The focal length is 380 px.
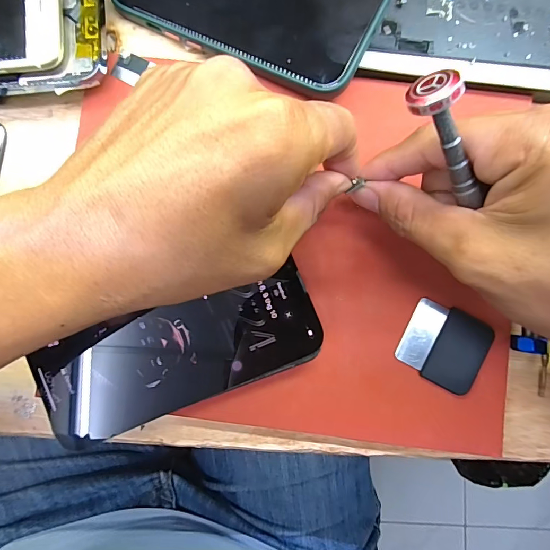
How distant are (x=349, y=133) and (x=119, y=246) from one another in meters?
0.089

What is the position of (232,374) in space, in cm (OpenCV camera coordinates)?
(-2.2, 5.0, 19.8)

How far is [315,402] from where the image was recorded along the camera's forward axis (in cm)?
20.9

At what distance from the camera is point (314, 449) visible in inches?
8.49

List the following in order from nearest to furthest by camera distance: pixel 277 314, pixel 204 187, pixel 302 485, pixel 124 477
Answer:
pixel 204 187
pixel 277 314
pixel 302 485
pixel 124 477

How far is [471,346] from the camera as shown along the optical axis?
8.07 inches

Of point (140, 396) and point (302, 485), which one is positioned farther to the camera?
point (302, 485)

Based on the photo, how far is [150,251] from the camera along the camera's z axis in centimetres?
11.5

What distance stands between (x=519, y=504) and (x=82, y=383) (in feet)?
3.351

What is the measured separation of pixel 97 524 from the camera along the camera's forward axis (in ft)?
1.225

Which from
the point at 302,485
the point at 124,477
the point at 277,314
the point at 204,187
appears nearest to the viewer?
the point at 204,187

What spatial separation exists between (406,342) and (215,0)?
0.213 m

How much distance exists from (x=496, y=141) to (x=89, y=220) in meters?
0.134

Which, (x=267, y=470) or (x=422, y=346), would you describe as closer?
(x=422, y=346)

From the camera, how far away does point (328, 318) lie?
0.209 metres

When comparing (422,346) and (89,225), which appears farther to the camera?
(422,346)

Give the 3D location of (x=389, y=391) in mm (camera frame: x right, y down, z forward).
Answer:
(61, 61, 208)

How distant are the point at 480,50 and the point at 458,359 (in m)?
0.173

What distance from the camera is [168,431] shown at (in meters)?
0.218

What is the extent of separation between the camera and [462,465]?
2.434 ft

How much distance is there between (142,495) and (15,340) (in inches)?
12.30

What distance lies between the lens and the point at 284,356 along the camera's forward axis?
7.73 inches

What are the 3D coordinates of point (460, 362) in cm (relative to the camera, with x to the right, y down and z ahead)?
(9.8, 4.5, 20.5)
